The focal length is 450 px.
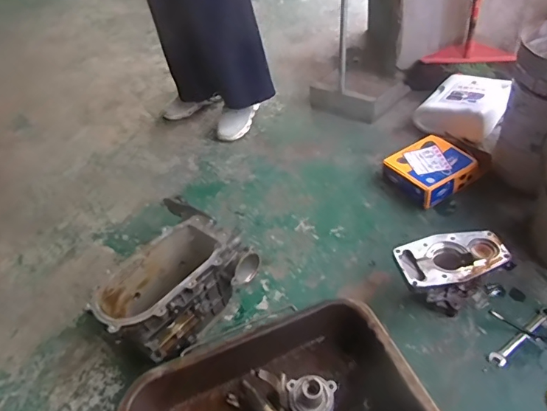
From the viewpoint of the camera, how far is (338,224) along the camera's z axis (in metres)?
1.076

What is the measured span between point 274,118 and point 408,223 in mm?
634

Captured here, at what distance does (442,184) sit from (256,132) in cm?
62.2

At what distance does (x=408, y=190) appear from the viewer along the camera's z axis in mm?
1115

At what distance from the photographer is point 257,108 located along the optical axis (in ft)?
4.913

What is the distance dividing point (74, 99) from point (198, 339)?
120.6 centimetres

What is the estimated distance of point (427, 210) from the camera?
1067mm

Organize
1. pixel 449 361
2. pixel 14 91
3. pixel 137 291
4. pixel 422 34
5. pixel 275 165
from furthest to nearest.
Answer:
pixel 14 91 > pixel 422 34 > pixel 275 165 > pixel 137 291 > pixel 449 361

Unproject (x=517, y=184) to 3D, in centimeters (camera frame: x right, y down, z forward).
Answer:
(60.2, -5.1, 107.0)

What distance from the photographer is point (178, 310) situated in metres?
0.799

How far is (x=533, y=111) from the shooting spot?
0.945 m

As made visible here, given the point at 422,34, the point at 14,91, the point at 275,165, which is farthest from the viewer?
the point at 14,91

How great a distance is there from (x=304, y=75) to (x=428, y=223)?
80.2 centimetres

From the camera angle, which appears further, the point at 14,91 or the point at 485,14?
the point at 14,91

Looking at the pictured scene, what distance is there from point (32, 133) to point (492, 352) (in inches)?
60.38

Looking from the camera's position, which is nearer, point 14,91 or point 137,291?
point 137,291

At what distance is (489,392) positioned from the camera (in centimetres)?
73.3

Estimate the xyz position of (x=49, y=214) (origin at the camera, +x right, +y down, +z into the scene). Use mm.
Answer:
(-609, 24, 1248)

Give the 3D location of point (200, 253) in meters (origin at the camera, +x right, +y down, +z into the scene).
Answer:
(-0.157, 0.104, 0.982)

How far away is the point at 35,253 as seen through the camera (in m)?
1.141

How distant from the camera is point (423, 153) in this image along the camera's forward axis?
1158mm

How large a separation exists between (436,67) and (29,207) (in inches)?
51.57
